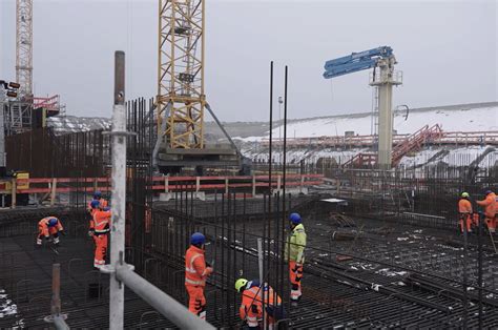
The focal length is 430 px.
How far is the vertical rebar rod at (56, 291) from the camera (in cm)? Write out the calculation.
Opposite edges: (56, 263), (56, 314)
Real span ~ 34.0 cm
Span in pixels = 314 - 263 = 51 px
Depth = focal length * real span / span in pixels = 430 * 34.0 / 51 = 286.7 cm
